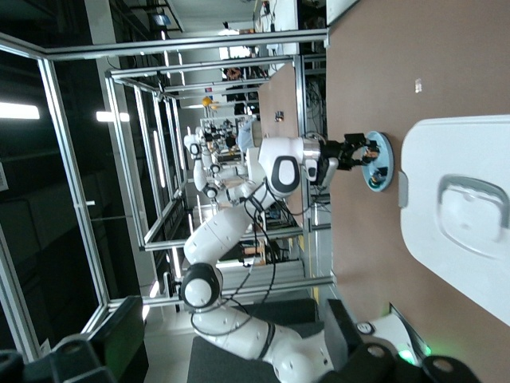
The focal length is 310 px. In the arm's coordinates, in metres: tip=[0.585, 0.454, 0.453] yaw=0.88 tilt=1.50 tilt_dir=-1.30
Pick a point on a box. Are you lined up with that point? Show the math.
Box: pixel (457, 231)
Going straight down, the gripper lands: right of the picture
Gap right in the picture ≈ -0.091 m
Gap up in the picture ≈ -0.229 m
Picture right, in the arm's axes = (cos(yaw), sin(yaw)) = (cos(0.88), sin(0.88)) = (0.637, 0.771)
Picture up, in the arm's axes = (-sin(yaw), cos(yaw)) = (-0.771, 0.637)
Move = gap right * picture right + gap up * picture up = -0.091 * (0.637, 0.771) + (-0.229) * (-0.771, 0.637) = (0.119, -0.216) m
New position = tip + move = (0.585, 0.454) + (0.119, -0.216) = (0.704, 0.238) m
Length of the move = sqrt(0.119^2 + (-0.216)^2) = 0.247 m
Lined up (within 0.02 m)? 0.247 >= 0.02, so no
